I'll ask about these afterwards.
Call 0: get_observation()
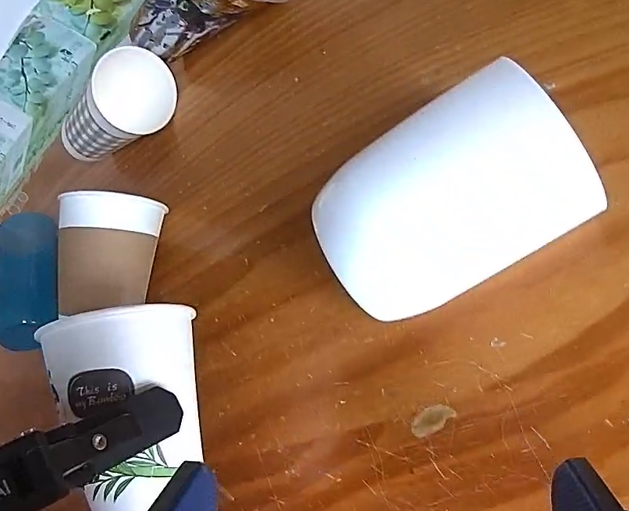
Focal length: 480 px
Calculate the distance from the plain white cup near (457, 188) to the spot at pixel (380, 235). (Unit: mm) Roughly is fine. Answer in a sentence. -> The plain white cup near (457, 188) and the spot at pixel (380, 235) sit about 28 mm from each other.
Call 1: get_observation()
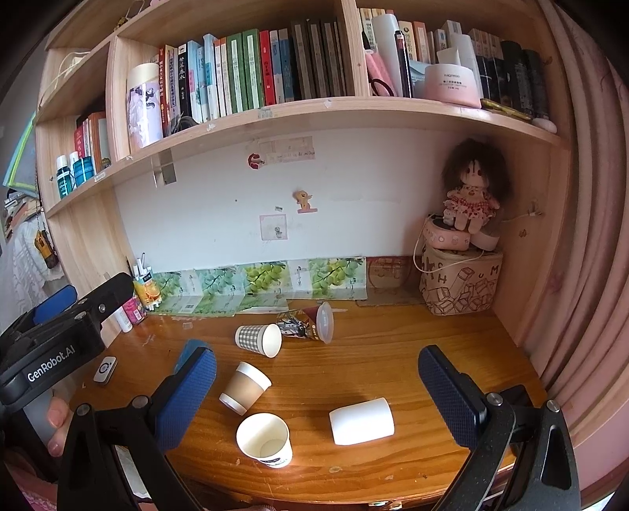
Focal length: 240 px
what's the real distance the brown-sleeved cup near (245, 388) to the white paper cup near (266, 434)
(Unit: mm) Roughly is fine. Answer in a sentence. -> Measured in 3D, the distance from the brown-sleeved cup near (245, 388) to the white paper cup near (266, 434) is 91 mm.
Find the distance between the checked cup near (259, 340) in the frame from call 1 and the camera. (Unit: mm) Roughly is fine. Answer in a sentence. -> The camera depth at the checked cup near (259, 340) in the frame from call 1 is 467 mm.
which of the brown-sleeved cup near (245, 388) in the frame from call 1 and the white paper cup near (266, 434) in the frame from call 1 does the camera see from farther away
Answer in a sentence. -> Out of the brown-sleeved cup near (245, 388) in the frame from call 1 and the white paper cup near (266, 434) in the frame from call 1, the one further from the camera is the brown-sleeved cup.
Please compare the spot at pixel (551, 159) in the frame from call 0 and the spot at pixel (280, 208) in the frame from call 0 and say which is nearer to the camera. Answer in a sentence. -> The nearer to the camera, of the spot at pixel (551, 159) in the frame from call 0 and the spot at pixel (280, 208) in the frame from call 0, is the spot at pixel (551, 159) in the frame from call 0.
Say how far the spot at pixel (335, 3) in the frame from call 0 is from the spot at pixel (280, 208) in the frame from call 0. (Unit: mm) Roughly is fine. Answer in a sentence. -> From the spot at pixel (335, 3) in the frame from call 0 to the spot at pixel (280, 208) in the frame from call 0 it is 143 mm.
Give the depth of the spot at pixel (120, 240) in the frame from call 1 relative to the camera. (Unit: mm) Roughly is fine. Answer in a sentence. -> The z-distance from the camera to the spot at pixel (120, 240) in the frame from call 1 is 605 mm.
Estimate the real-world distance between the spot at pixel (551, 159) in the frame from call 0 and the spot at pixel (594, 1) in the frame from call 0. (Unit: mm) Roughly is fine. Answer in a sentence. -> The real-world distance between the spot at pixel (551, 159) in the frame from call 0 and the spot at pixel (594, 1) in the frame from call 0 is approximately 131 mm.
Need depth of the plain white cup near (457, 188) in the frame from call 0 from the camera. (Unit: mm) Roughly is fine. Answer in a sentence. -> From the lens, the plain white cup near (457, 188) in the frame from call 0 is about 138 mm away.
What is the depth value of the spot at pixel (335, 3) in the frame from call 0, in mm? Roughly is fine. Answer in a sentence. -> The estimated depth of the spot at pixel (335, 3) in the frame from call 0 from the camera is 278 mm.
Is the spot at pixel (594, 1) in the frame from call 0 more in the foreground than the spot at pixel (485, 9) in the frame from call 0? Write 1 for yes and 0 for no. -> 1
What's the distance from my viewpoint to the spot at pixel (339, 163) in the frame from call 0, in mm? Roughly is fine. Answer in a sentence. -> The distance from the camera to the spot at pixel (339, 163) in the frame from call 0 comes out to 235 mm.
